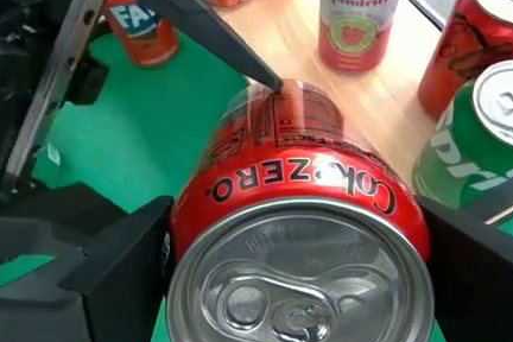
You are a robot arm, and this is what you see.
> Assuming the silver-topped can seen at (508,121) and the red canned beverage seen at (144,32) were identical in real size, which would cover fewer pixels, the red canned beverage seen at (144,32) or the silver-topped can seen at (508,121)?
the red canned beverage
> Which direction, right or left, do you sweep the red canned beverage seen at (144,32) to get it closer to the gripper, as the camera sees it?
right
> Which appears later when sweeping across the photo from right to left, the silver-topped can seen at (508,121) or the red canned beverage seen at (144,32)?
the red canned beverage
